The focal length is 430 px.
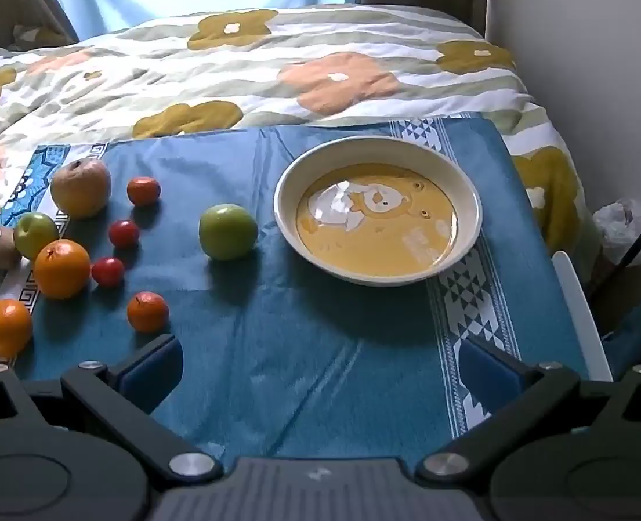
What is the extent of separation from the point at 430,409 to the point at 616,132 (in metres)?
0.881

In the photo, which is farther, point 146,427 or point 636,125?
point 636,125

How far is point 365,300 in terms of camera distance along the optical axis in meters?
0.373

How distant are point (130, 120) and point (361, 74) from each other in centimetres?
56.9

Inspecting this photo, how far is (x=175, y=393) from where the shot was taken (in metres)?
0.321

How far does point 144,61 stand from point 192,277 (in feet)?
3.312

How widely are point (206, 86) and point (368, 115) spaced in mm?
403

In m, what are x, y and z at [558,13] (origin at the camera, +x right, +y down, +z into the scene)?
(0.661, -0.667, 0.911)

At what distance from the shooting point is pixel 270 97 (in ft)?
3.035

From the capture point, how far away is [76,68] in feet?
3.451

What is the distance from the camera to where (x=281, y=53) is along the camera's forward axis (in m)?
1.061

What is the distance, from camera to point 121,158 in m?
0.518

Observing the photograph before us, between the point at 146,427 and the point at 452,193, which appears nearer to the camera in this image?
the point at 146,427

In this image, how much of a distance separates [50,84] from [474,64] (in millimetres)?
1201

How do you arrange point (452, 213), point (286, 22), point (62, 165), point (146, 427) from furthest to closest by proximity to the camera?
point (286, 22), point (62, 165), point (452, 213), point (146, 427)

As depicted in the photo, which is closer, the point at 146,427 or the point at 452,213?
the point at 146,427

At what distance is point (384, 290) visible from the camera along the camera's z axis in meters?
0.379

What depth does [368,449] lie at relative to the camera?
0.956ft

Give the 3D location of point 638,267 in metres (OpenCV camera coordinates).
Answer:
(0.713, 0.026, 0.777)

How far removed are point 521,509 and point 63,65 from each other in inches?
56.73

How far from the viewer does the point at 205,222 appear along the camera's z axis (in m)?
0.379

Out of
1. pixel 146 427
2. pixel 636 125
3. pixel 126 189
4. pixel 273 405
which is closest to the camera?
pixel 146 427

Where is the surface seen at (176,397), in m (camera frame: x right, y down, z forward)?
(-0.114, 0.110, 0.319)
